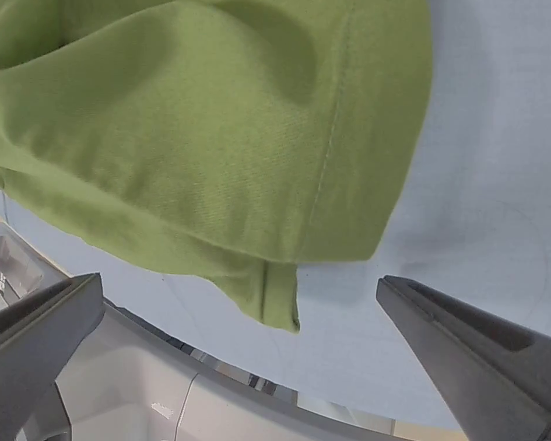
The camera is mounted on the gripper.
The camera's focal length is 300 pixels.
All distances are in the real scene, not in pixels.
straight-line distance the spot at (419, 312) to the spot at (240, 360) = 10.3 cm.
the spot at (469, 367) depth value = 6.1 cm.
farther from viewpoint the spot at (409, 322) vs the spot at (229, 346) = The spot at (229, 346).
proximity winner the spot at (240, 360) vs the spot at (65, 261) = The spot at (240, 360).
